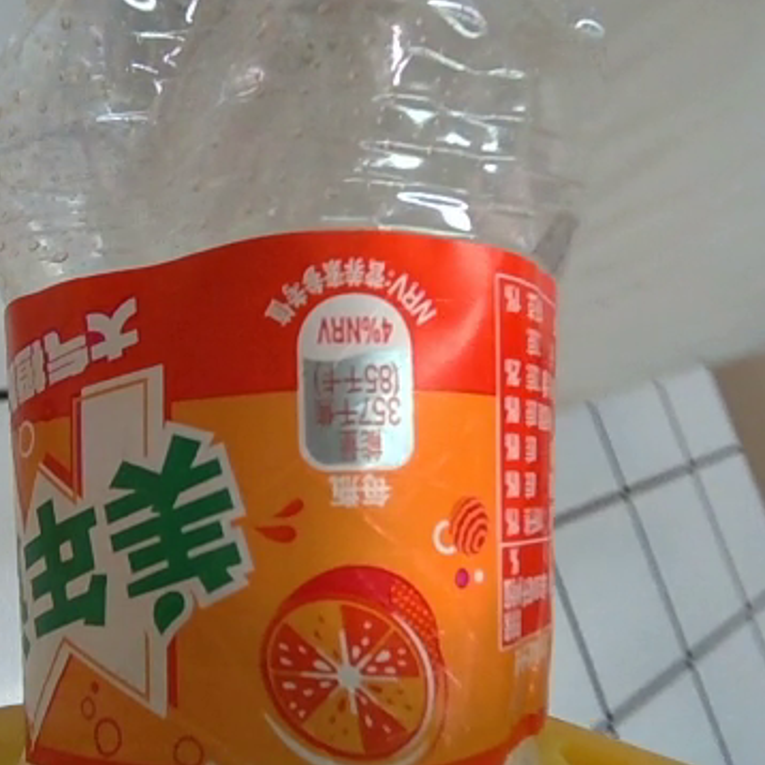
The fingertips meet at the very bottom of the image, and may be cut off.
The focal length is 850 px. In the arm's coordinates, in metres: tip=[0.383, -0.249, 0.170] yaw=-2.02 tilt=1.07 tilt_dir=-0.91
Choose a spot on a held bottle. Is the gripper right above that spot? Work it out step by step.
Held bottle: pixel (287, 492)
Where the gripper would land: (273, 761)
Error right in the image ~ -0.024 m
Error up in the image ~ 0.015 m
Image right, in the arm's axes = (cos(yaw), sin(yaw)) = (cos(-2.02), sin(-2.02)) = (-0.434, -0.901)
Image up, in the arm's axes = (-sin(yaw), cos(yaw)) = (0.901, -0.434)
Move = error right * image right + error up * image up = -0.024 * (-0.434, -0.901) + 0.015 * (0.901, -0.434) = (0.024, 0.015) m
Goal = tip + move = (0.383, -0.249) + (0.024, 0.015) = (0.407, -0.234) m
Length of the move = sqrt(0.024**2 + 0.015**2) = 0.028 m
Lined up (within 0.02 m)? 0.028 >= 0.02, so no
